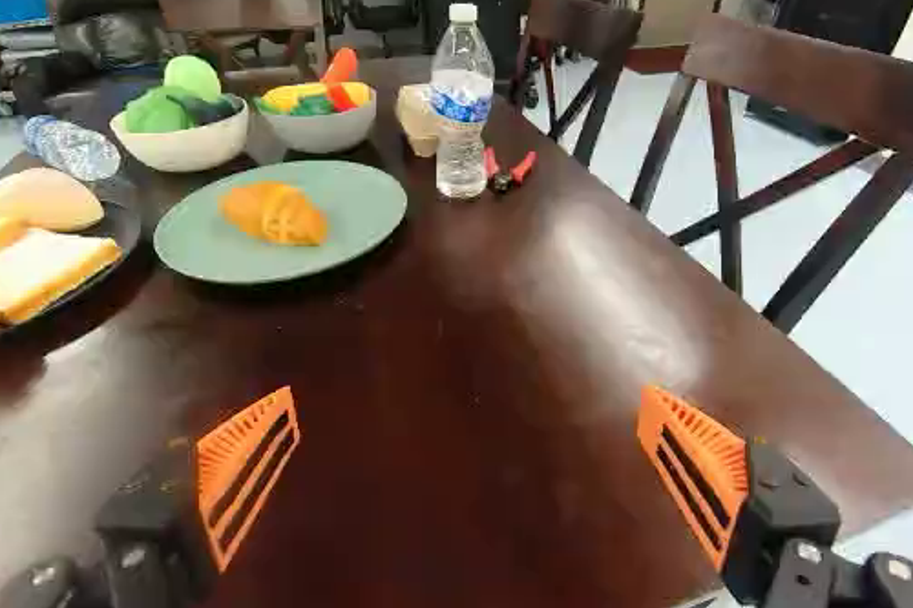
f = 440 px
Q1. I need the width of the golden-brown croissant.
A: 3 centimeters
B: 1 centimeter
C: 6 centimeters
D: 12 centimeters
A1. C

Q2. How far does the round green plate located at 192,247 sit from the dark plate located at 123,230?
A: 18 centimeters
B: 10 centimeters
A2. B

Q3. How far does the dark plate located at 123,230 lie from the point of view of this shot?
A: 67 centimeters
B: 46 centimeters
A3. B

